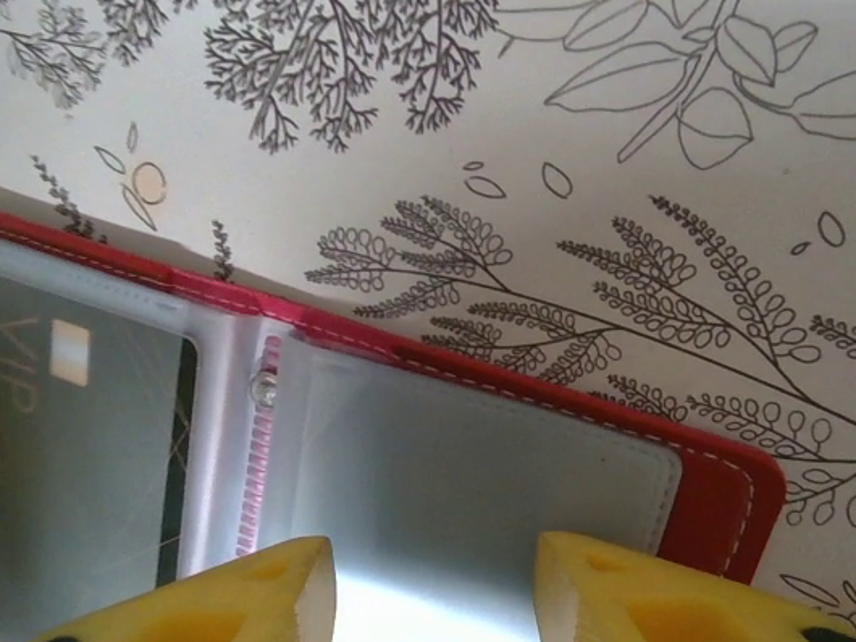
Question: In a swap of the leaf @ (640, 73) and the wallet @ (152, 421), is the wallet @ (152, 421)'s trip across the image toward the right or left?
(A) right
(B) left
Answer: A

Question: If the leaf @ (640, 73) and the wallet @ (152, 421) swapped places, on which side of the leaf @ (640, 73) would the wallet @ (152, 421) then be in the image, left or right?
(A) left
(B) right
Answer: B

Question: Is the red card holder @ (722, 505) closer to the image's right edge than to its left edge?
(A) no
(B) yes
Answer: B

